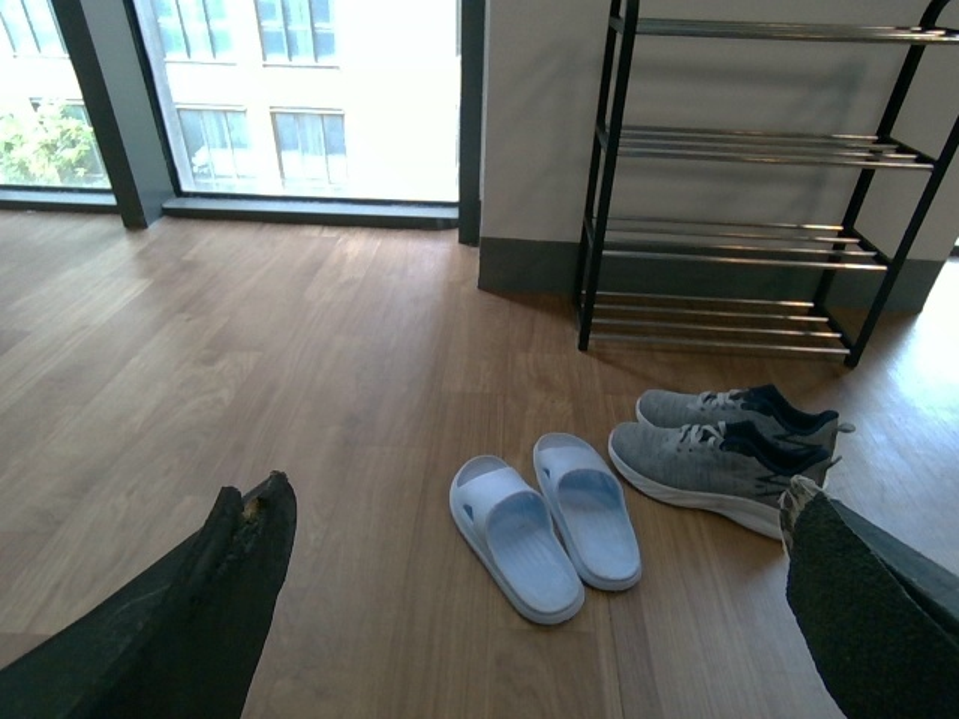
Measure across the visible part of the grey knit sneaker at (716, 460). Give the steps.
Physical size ~ 11.0 cm
Opposite edges: (701, 508), (728, 424)
Apparent size = sqrt((728 - 701)**2 + (508 - 424)**2) = 88 px
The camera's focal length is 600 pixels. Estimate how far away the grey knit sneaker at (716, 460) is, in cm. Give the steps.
Depth = focal length * physical size / apparent size = 600 * 11.0 / 88 = 75.0 cm
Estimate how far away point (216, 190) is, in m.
1.896
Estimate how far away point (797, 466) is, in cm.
69.6
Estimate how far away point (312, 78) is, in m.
1.742
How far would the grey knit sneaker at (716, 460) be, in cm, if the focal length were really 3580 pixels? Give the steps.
Depth = focal length * physical size / apparent size = 3580 * 11.0 / 88 = 447.5 cm
